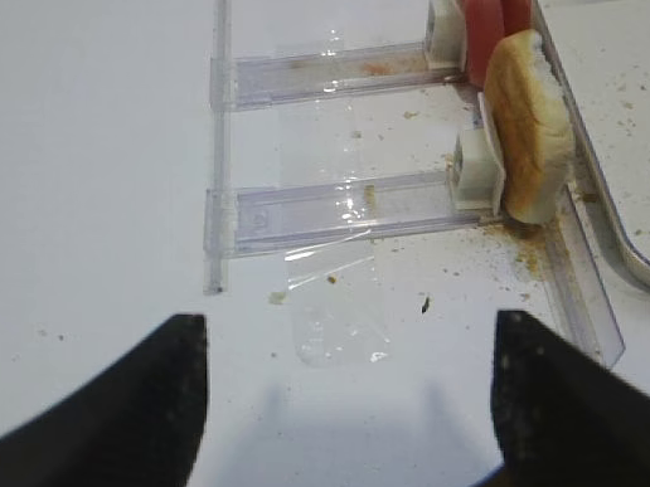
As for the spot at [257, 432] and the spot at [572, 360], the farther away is the spot at [257, 432].
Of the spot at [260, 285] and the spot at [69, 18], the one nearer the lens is the spot at [260, 285].
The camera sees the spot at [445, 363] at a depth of 28 cm.
